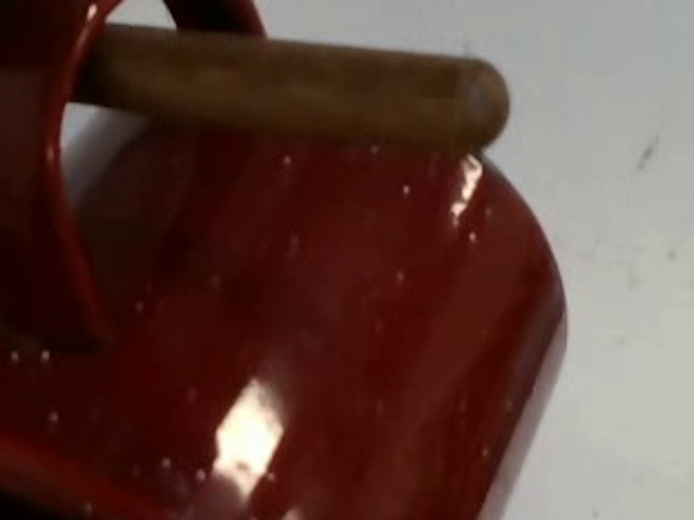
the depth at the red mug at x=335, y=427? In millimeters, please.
It's about 161 mm away.
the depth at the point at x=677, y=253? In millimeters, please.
It's about 364 mm away.
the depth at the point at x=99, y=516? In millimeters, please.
It's about 141 mm away.
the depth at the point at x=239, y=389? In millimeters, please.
It's about 156 mm away.
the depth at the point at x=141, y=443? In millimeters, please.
It's about 146 mm away.
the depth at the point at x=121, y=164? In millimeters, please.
It's about 176 mm away.
